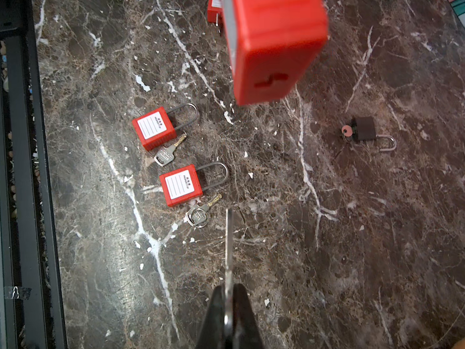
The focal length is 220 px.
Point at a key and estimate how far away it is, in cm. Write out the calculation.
Position in the image: (164, 157)
Edge pixels: (157, 163), (186, 135)
Span in pixels = sqrt((186 - 157)^2 + (163 - 135)^2) = 40 px
Actual span ≈ 5.3 cm
Depth = focal length * actual span / span in pixels = 220 * 5.3 / 40 = 29.1 cm
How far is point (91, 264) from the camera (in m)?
0.258
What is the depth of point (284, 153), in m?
0.308
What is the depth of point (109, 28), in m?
0.333
